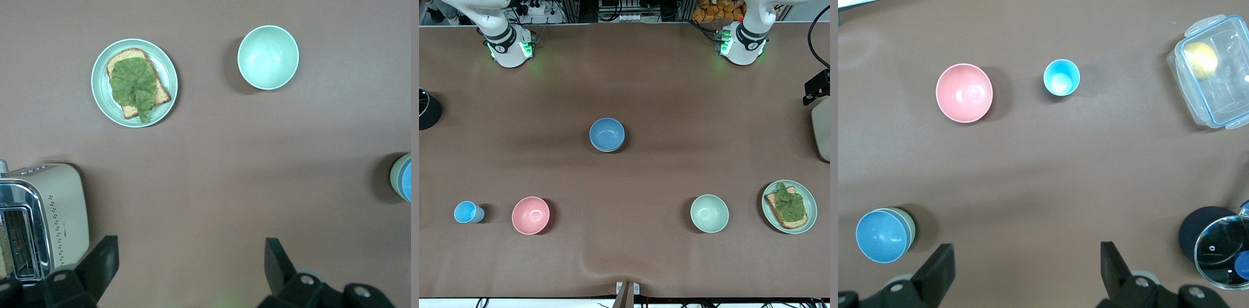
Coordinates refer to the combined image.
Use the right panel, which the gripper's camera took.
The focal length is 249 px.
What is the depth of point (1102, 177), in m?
0.621
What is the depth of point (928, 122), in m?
0.637
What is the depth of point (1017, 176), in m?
0.636
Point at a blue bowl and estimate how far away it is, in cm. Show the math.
Location: (881, 236)
Edges: (862, 217), (900, 256)
Size in the image = sqrt((900 - 862)**2 + (256 - 217)**2) = 54 px
True size ~ 13.7 cm
Depth = focal length * true size / size in the image = 249 * 13.7 / 54 = 63.2 cm
